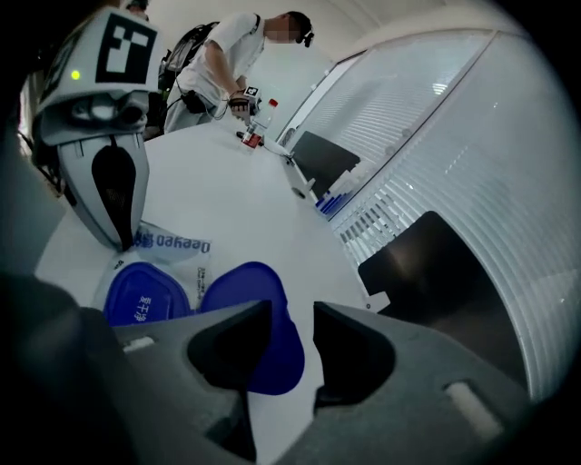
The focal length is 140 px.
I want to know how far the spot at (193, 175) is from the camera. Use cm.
I'd say 23 centimetres.
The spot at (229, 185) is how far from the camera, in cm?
Maybe 28 centimetres.
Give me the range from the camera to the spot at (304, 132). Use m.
Somewhere near 0.92 metres.
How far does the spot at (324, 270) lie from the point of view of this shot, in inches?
11 inches from the camera.
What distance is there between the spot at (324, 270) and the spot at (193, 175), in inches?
Roughly 13 inches.
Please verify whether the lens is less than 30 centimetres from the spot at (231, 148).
no
